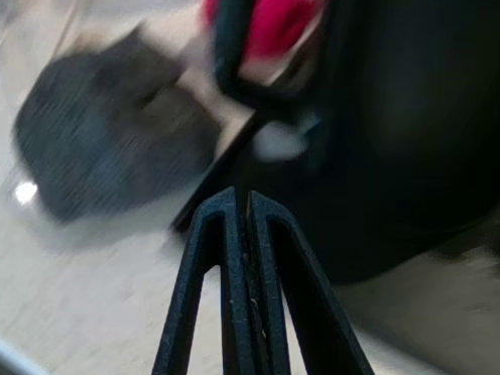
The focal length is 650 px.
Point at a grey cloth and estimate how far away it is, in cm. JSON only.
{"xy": [116, 132], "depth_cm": 37.8}
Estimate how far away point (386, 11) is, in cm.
27.9
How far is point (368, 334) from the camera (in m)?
0.355
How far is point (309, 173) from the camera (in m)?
0.395
